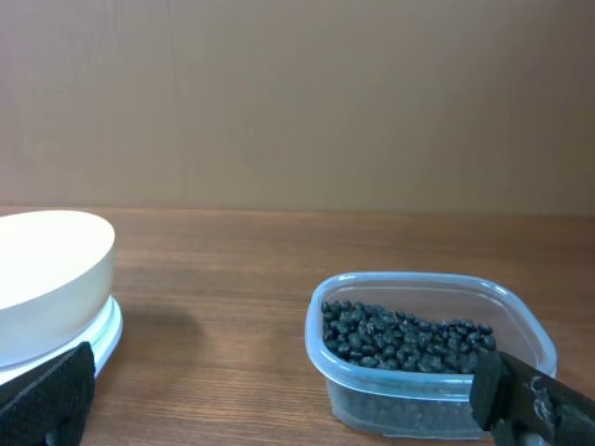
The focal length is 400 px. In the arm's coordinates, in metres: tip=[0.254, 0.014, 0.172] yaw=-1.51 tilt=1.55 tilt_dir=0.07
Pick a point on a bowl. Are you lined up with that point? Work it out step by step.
Bowl: pixel (3, 288)
Where the gripper would land if lowered straight down: below the image
Offset right in the image ≈ -0.274 m
Offset up in the image ≈ 0.236 m
Image right, in the arm's axes = (cos(yaw), sin(yaw)) = (cos(-1.51), sin(-1.51)) = (0.061, -0.998)
Image up, in the arm's axes = (-sin(yaw), cos(yaw)) = (0.998, 0.061)
Move = offset right · image right + offset up · image up = -0.274 · (0.061, -0.998) + 0.236 · (0.998, 0.061) = (0.219, 0.288) m
New position = tip + move = (0.254, 0.014) + (0.219, 0.288) = (0.473, 0.302) m
Length of the move = √(0.219² + 0.288²) = 0.362 m
Lined up (within 0.02 m)? 0.362 ≥ 0.02, so no
